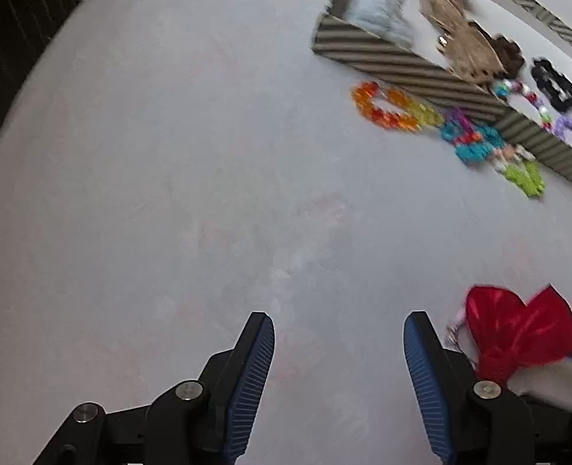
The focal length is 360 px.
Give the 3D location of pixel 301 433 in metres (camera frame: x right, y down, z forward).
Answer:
(0.005, 0.104, 0.168)

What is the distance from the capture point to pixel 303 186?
205mm

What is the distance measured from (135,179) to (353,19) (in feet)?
0.547

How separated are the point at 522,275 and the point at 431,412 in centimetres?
19.2

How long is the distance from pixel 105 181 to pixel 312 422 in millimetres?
171

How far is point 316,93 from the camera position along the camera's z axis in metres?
0.224

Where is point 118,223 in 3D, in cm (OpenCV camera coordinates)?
(-9.1, -0.5, 18.1)

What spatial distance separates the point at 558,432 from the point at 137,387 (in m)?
0.175

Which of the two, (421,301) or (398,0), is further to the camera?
(398,0)

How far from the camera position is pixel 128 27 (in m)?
0.213

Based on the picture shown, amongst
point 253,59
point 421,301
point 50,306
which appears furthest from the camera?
point 253,59

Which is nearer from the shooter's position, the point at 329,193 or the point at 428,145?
the point at 329,193

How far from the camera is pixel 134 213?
184 millimetres

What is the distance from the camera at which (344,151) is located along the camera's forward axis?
0.707 feet

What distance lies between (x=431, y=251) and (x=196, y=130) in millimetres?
158

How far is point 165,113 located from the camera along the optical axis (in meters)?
0.202

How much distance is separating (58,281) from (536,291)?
30.8 centimetres

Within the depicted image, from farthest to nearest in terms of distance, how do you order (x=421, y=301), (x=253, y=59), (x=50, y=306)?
1. (x=253, y=59)
2. (x=421, y=301)
3. (x=50, y=306)

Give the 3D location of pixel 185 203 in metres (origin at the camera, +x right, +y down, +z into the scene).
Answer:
(-0.055, -0.015, 0.190)

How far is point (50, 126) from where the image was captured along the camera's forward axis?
186 mm

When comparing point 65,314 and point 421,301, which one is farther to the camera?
point 421,301

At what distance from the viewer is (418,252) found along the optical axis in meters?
0.206

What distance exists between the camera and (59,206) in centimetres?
17.6
